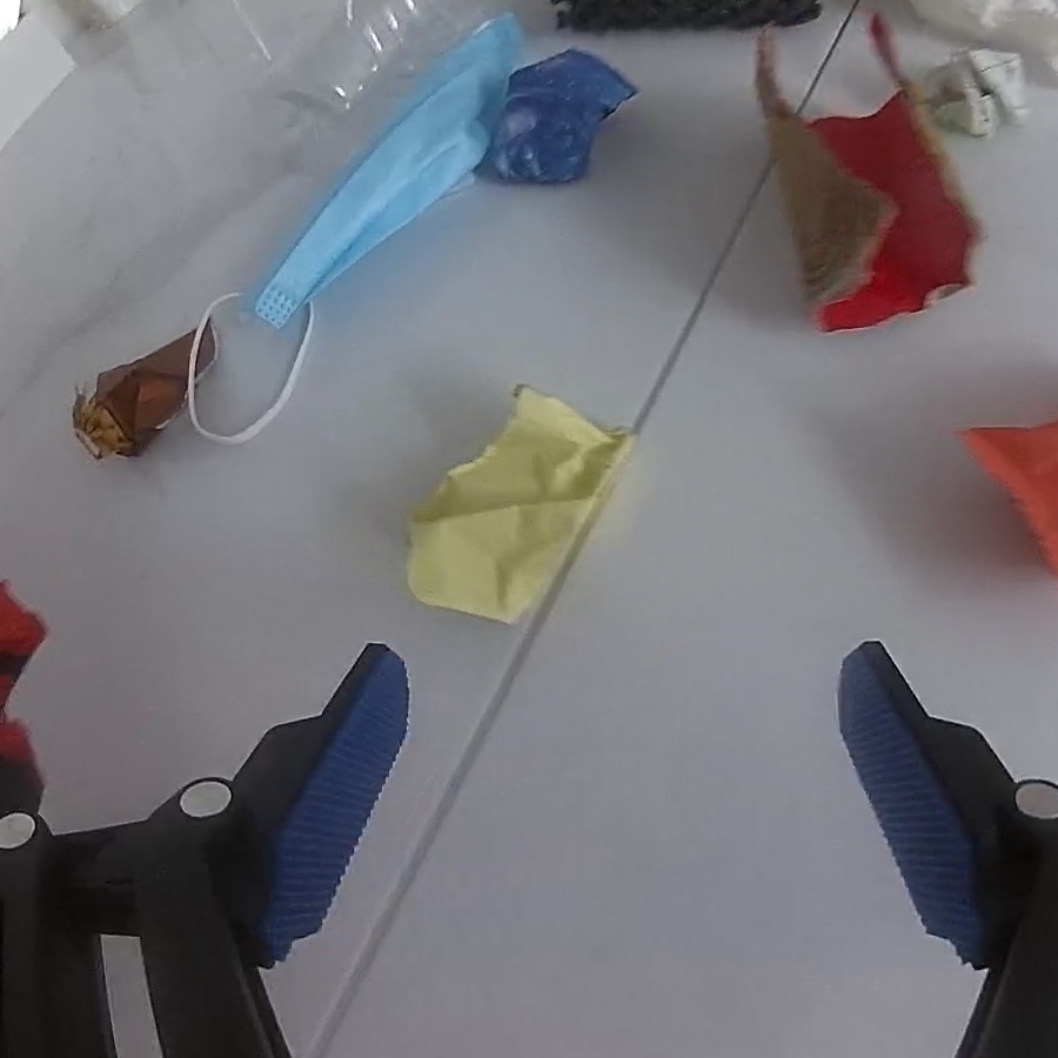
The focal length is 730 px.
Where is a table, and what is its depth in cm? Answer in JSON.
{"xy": [741, 871], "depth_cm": 14.4}
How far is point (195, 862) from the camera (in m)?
0.061
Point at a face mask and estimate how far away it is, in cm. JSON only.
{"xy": [399, 166], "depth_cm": 21.6}
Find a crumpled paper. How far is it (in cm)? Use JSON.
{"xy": [509, 520], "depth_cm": 17.0}
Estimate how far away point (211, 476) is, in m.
0.216
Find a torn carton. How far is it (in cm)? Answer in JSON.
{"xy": [869, 212], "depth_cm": 15.2}
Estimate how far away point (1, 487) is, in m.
0.242
